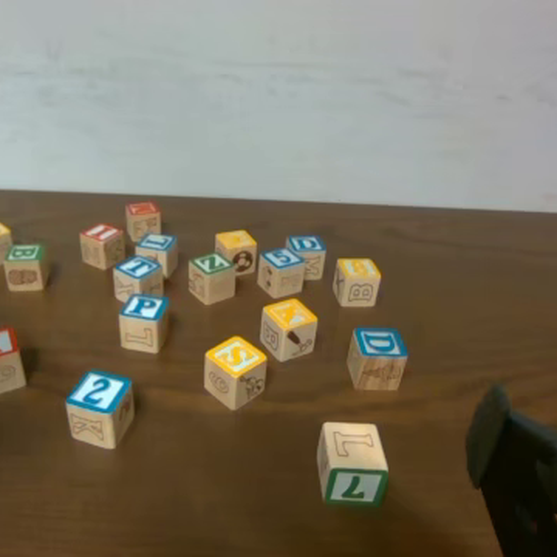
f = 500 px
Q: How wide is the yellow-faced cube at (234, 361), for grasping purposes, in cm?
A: Width-wise, the yellow-faced cube at (234, 361) comes in at 4.1 cm.
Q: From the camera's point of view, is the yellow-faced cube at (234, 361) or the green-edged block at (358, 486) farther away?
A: Looking at the green-edged block at (358, 486) and the yellow-faced cube at (234, 361), the one further back is the yellow-faced cube.
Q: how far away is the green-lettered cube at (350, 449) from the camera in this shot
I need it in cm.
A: The green-lettered cube at (350, 449) has a depth from the camera of 25.6 cm.
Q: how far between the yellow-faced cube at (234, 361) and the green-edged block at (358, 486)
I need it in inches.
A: A string stretched from the yellow-faced cube at (234, 361) to the green-edged block at (358, 486) would measure 3.9 in.
